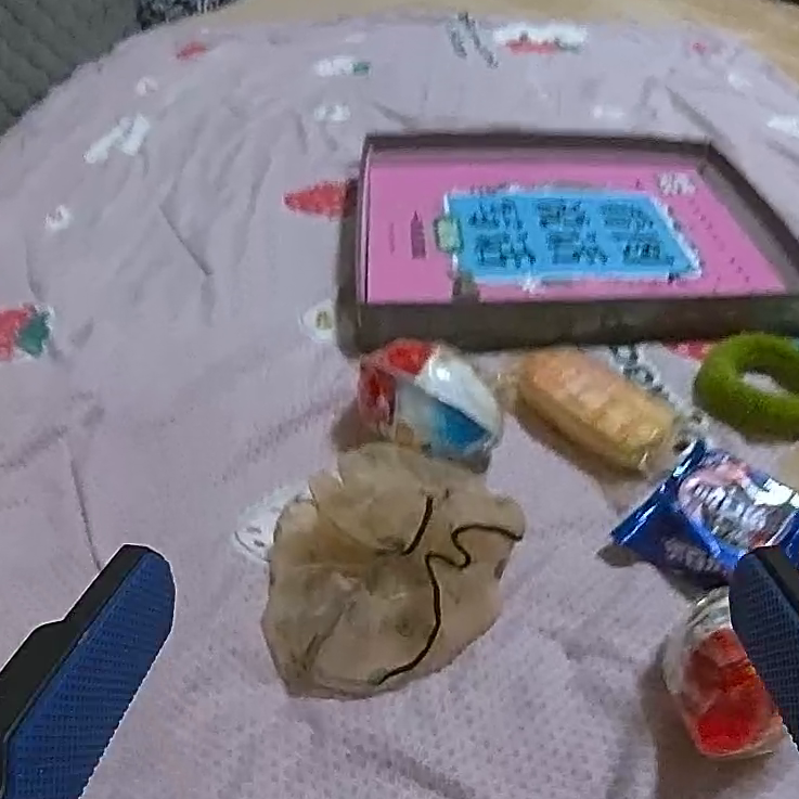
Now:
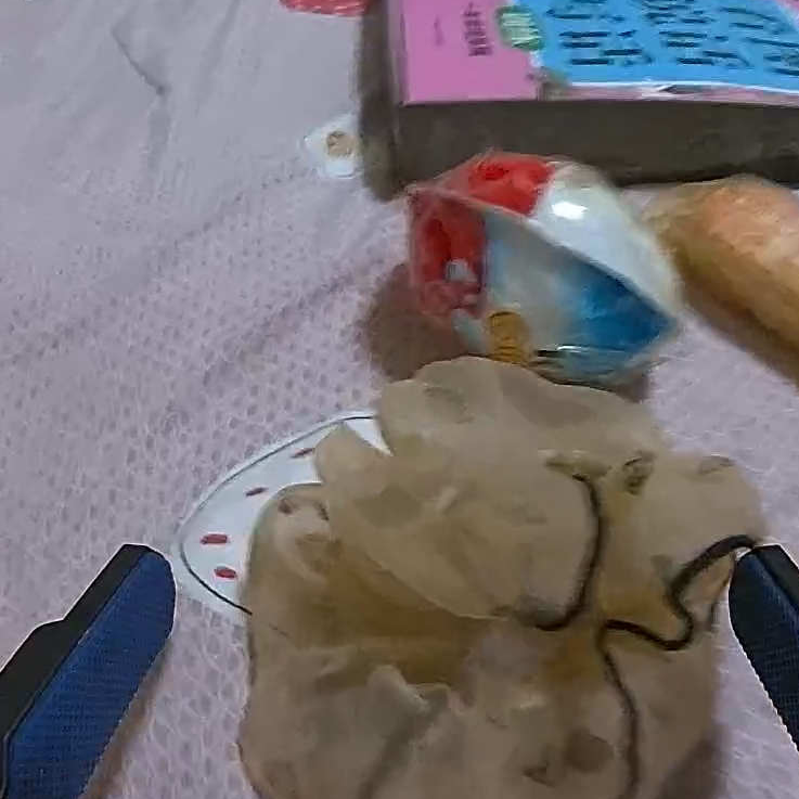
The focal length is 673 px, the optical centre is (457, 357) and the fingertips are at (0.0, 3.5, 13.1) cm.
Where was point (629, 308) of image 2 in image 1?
[466, 424]
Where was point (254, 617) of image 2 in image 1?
[278, 553]
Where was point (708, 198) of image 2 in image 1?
[533, 362]
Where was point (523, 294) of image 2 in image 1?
[412, 416]
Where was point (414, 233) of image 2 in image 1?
[361, 383]
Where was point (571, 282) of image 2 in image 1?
[436, 411]
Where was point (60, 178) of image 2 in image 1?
[139, 322]
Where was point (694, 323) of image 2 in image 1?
[521, 432]
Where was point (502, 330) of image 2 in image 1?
[402, 433]
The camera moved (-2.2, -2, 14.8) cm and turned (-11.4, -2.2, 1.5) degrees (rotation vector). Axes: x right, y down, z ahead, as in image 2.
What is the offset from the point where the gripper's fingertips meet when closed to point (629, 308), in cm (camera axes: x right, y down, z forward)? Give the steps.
Same point in image 1: (466, 424)
Lens distortion: small
With the camera's turn undone = (466, 424) rotated by (11.4, 2.2, -1.5) degrees = (492, 289)
Shift in x = 492 - 629 = -137 px
Pixels from centre = 492 - 457 = 35 px
Depth = (focal length × move right - pixels from centre × move ahead) / shift = (673 × (-2.2) - 35 × 14.8) / (-137) = (-1480.6 - 518) / (-137) = -1998.6 / (-137) = 14.6 cm
Right of the camera = (x - centre x) × depth / focal length = (629 - 457) × 14.6 / 673 = 3.7 cm
Down from the camera = (y - centre y) × depth / focal length = (308 - 357) × 14.6 / 673 = -1.1 cm
Offset = (right, down, depth) - fingertips = (3.7, -1.1, 14.6) - (0.0, 3.5, 13.1) = (3.7, -4.6, 1.5) cm
Would the fingertips close on that exact spot? no
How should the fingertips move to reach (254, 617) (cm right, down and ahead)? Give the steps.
Same point in image 1: (278, 553)
Lens distortion: large, but it mostly cancels out here
With the camera's turn undone = (278, 553) rotated by (11.4, 2.2, -1.5) degrees = (315, 417)
Shift in y = 417 - 617 = -200 px
Pixels from centre = 417 - 357 = 60 px
Depth = (focal length × move down - pixels from centre × move ahead) / shift = (673 × (-2) - 60 × 14.8) / (-200) = (-1346 - 888) / (-200) = -2234 / (-200) = 11.2 cm
Right of the camera ≈ -3.7 cm
Down from the camera ≈ 4.7 cm
Offset = (right, down, depth) - fingertips = (-3.7, 4.7, 11.2) - (0.0, 3.5, 13.1) = (-3.7, 1.2, -1.9) cm
Would the fingertips close on that exact spot? maybe
